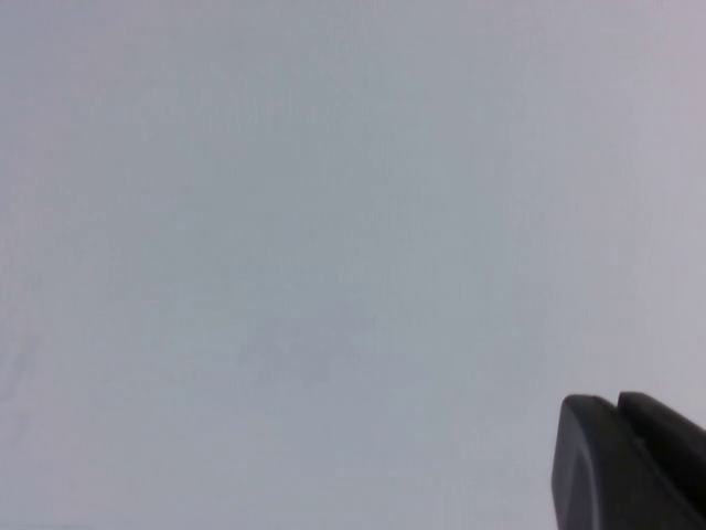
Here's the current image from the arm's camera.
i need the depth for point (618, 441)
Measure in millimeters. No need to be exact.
93

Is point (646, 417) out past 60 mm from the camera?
Yes

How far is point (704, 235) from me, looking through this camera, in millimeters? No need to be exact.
286

